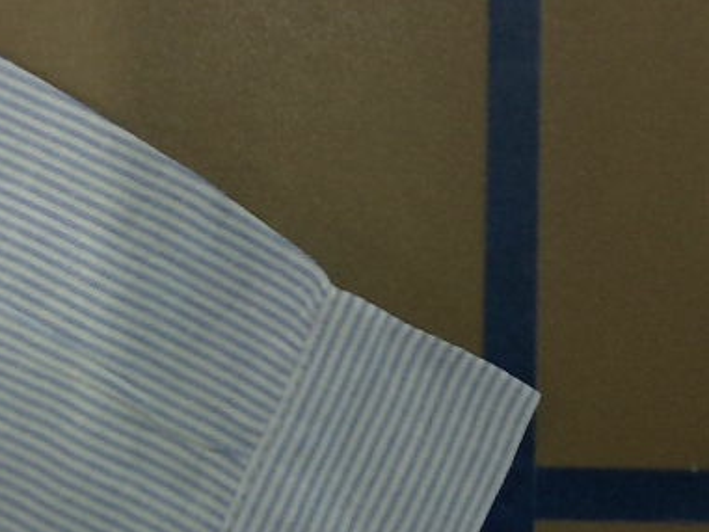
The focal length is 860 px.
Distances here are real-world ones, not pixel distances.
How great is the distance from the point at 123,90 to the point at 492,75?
7.0 cm

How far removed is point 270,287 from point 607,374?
0.214ft

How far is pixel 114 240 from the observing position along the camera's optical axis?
0.159 m

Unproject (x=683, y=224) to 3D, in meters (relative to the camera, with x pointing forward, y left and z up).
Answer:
(0.170, -0.062, 0.008)

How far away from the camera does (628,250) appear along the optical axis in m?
0.169

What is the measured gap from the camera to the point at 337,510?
0.153m

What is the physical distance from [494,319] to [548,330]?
10 mm

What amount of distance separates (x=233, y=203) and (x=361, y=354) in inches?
1.47

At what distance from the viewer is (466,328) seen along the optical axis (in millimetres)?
164

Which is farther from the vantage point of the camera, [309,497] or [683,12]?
[683,12]

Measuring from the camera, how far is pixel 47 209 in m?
0.159

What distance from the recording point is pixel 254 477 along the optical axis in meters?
0.152

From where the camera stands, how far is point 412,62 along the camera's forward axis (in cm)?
16.9

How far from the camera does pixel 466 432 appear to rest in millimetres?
158

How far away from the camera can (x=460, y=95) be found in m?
0.169

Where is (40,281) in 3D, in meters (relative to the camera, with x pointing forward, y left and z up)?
(0.157, 0.059, -0.003)

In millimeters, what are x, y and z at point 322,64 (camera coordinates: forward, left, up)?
(167, 6, 38)

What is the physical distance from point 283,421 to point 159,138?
0.059m

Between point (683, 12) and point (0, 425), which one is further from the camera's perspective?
point (683, 12)

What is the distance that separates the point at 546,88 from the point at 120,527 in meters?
0.114
